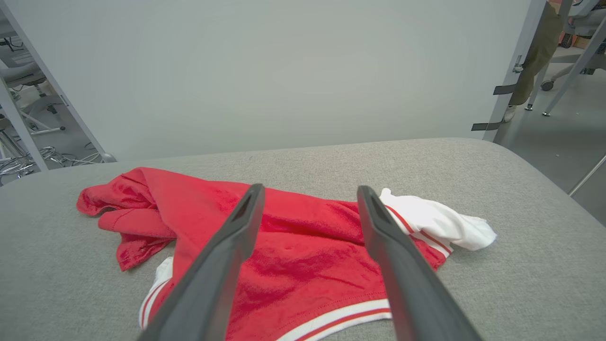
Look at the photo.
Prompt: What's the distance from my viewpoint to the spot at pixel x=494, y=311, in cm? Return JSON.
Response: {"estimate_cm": 18.7}

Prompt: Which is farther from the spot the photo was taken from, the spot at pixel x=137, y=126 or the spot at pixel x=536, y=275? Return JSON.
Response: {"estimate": "spot at pixel x=137, y=126"}

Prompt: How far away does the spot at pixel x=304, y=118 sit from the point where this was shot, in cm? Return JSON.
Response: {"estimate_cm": 62.2}

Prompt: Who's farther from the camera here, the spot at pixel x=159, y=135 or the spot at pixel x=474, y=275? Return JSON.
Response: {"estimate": "spot at pixel x=159, y=135"}

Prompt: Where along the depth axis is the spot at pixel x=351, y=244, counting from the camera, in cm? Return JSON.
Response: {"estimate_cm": 22.8}

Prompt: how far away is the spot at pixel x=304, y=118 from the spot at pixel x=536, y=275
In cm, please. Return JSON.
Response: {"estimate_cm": 52.3}

